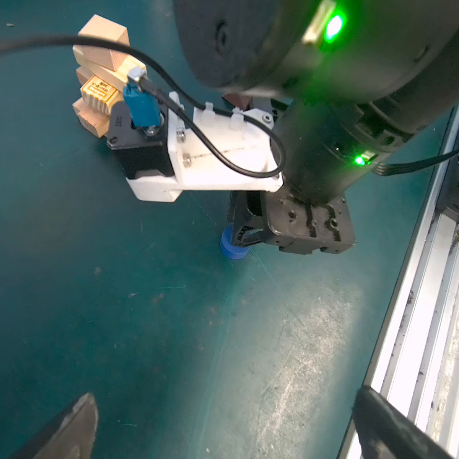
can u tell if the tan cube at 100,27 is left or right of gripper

My answer: left.

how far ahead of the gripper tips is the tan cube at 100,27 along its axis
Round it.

0.21 m more.

